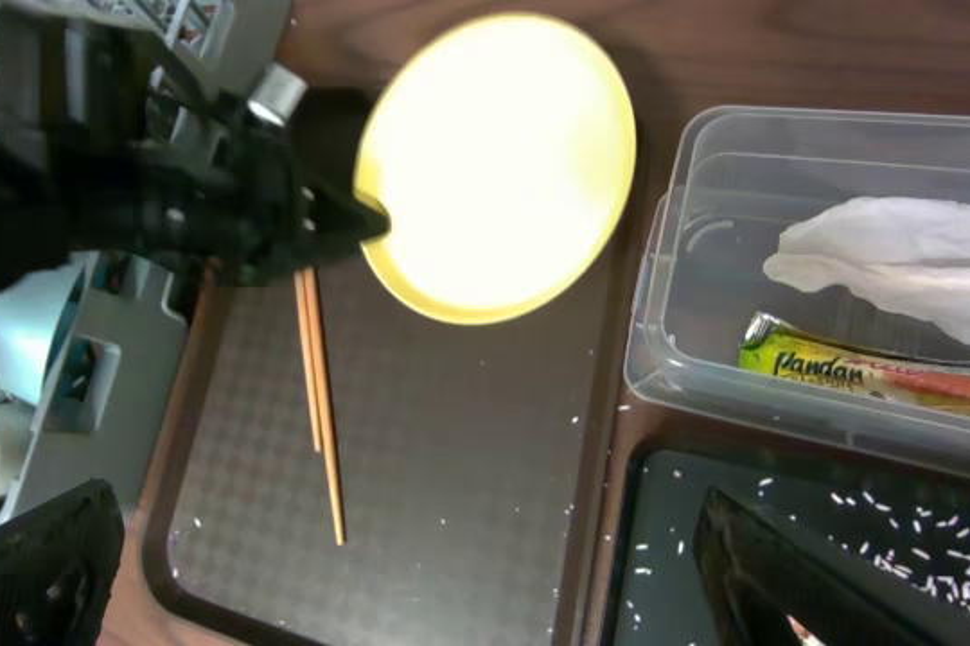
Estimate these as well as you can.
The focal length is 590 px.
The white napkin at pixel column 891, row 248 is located 332 mm from the end effector's fingertips.
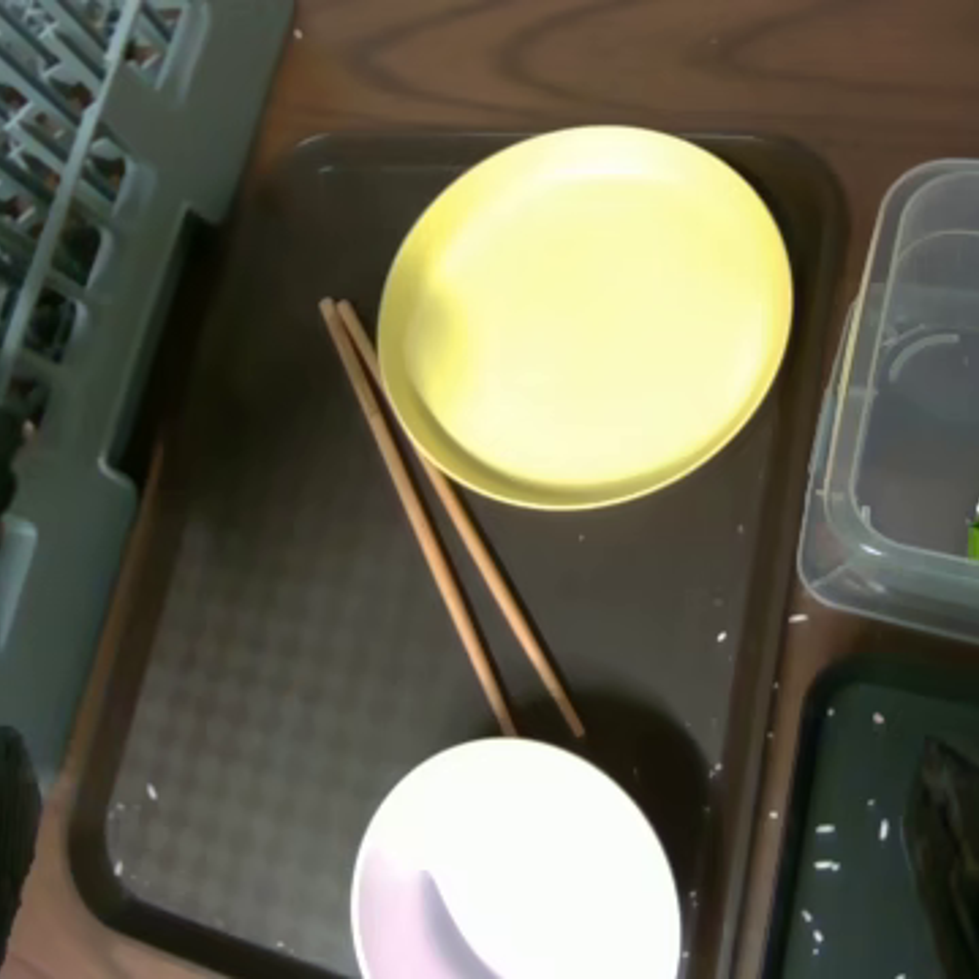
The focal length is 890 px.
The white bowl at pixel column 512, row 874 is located 278 mm from the end effector's fingertips.
